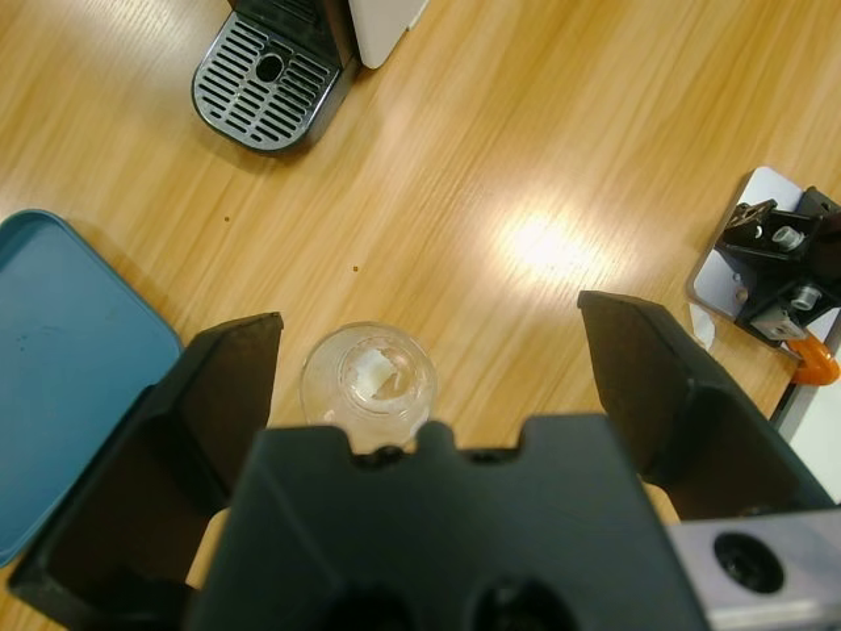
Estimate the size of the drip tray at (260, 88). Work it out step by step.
Physical size ≈ 8.2 cm
Opposite edges: (205, 59), (314, 119)
Size in the image = √((314 - 205)² + (119 - 59)²) = 124 px
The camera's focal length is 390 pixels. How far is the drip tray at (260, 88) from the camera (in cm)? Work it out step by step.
Depth = focal length × physical size / size in the image = 390 × 8.2 / 124 = 25.8 cm
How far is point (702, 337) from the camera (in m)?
0.290
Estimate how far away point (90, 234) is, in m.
0.278
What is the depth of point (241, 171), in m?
0.281
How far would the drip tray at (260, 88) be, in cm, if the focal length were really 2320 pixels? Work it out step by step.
Depth = focal length × physical size / size in the image = 2320 × 8.2 / 124 = 153.4 cm
